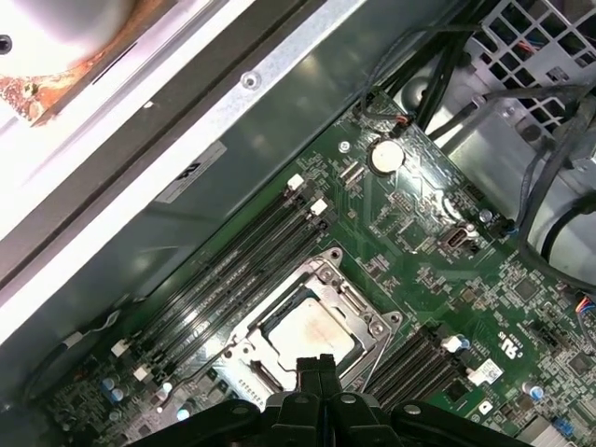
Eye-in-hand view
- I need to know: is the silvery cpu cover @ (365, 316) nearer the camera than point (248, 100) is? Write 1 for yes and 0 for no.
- 0
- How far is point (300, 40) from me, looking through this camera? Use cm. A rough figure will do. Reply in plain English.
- The depth is 9 centimeters.
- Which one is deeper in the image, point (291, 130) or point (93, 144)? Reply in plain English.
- The farther one is point (93, 144).
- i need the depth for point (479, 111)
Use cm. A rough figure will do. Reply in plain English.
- Roughly 25 centimeters from the viewpoint.
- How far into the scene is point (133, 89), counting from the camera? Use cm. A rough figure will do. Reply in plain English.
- 27 centimeters, roughly.
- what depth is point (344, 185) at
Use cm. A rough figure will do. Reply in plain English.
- Looks like 24 centimeters.
